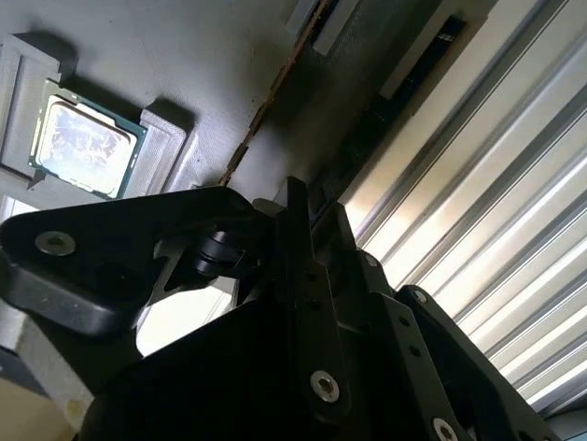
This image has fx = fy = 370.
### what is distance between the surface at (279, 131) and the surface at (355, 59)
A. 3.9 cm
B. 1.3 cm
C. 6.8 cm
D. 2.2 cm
A

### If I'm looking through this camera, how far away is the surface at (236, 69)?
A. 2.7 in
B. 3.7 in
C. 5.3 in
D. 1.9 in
C

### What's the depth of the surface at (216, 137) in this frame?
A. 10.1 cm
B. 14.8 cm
B

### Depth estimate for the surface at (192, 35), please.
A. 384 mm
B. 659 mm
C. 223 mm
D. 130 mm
D

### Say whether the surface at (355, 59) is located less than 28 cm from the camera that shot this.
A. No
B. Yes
B

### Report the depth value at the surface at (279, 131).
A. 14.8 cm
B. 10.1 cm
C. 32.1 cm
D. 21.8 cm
A

